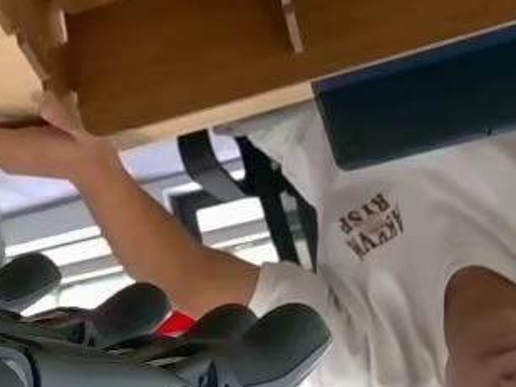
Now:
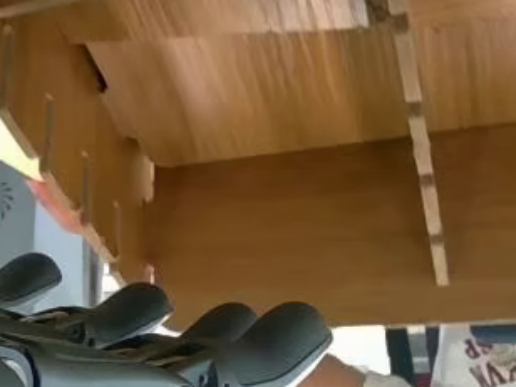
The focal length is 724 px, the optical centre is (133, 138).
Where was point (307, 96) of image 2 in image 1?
out of view
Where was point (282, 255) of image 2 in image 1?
[177, 59]
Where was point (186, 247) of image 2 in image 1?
[101, 70]
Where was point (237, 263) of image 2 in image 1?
[143, 73]
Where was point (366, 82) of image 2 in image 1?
out of view
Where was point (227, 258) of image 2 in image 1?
[135, 71]
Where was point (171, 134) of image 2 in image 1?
out of view
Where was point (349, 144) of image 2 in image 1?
out of view
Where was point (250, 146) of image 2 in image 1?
out of view
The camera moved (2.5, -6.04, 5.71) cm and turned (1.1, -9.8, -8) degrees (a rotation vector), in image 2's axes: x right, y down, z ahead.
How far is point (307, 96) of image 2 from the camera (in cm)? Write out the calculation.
Match in image 1: out of view, so can't triangulate
Depth by eye ≈ 23.2 cm
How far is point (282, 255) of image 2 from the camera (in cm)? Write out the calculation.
Match in image 1: (177, 59)
Lens distortion: small
Corrected for the turn = (177, 59) rotated by (-1.1, 9.8, 8) degrees = (313, 87)
Shift in y = 87 − 255 = -168 px
Pixels from centre = 87 − 138 = -51 px
Depth = (focal length × move down − pixels from centre × move ahead) ÷ shift = (724 × (-6.04) − (-51) × 5.71) ÷ (-168) = (-4372.96 − (-291.21)) ÷ (-168) = -4081.75 ÷ (-168) = 24.3 cm
